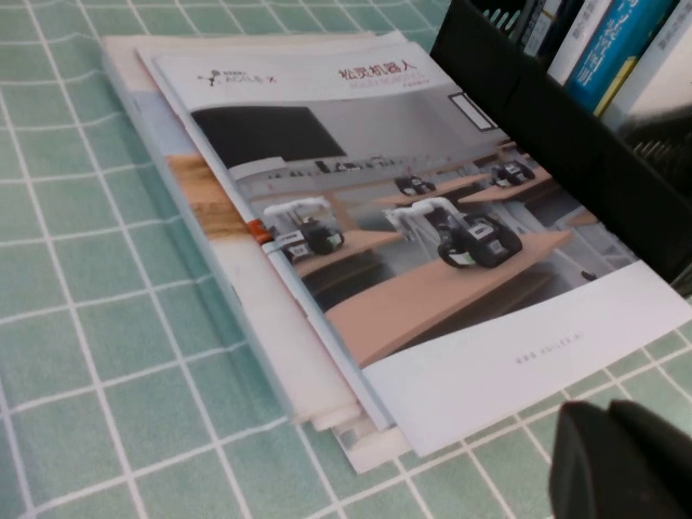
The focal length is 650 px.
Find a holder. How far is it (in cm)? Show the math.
Location: (562, 130)
Edge pixels: (542, 166), (590, 113)
Apparent size = √((590 − 542)² + (166 − 113)²) = 72 px
True size ≈ 5.1 cm
Depth = focal length × true size ÷ apparent size = 650 × 5.1 ÷ 72 = 46.0 cm
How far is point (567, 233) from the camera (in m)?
0.41
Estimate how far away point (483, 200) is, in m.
0.41
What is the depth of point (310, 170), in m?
0.39
